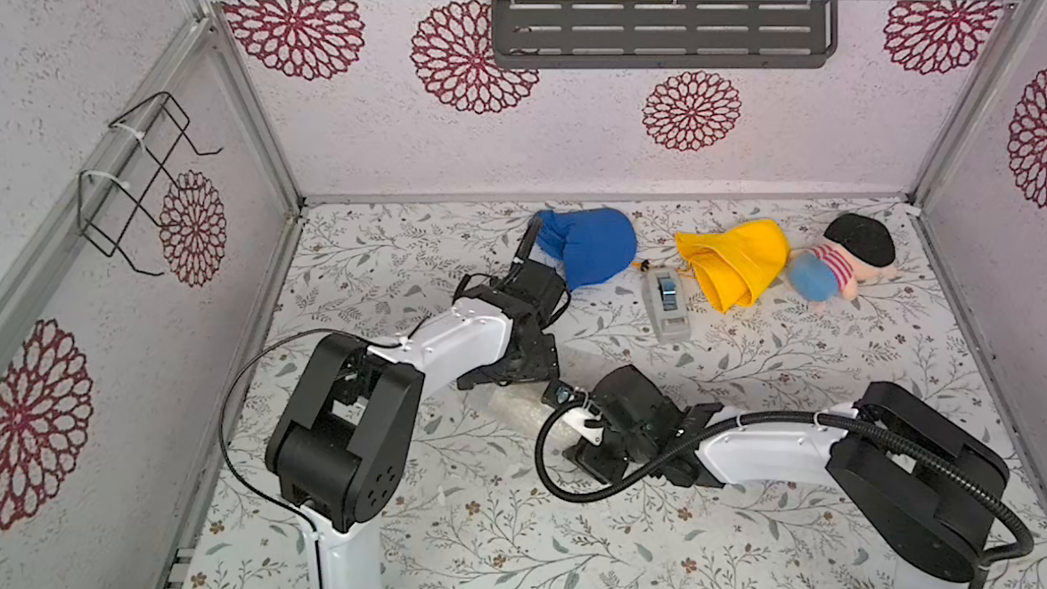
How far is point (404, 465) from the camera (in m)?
0.548
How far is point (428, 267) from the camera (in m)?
1.137
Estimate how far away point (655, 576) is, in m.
0.823
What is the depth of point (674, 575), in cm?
82.6
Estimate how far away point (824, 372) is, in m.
1.014
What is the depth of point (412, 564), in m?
0.832
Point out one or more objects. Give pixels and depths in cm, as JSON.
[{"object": "yellow cloth raincoat", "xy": [733, 264], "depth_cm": 104.5}, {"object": "grey tape dispenser", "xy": [667, 286], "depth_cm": 105.0}]
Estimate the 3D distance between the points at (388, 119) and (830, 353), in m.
0.827
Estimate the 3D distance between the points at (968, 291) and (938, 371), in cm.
23.3
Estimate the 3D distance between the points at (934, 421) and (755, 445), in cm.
15.1
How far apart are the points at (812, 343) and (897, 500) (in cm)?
57.7
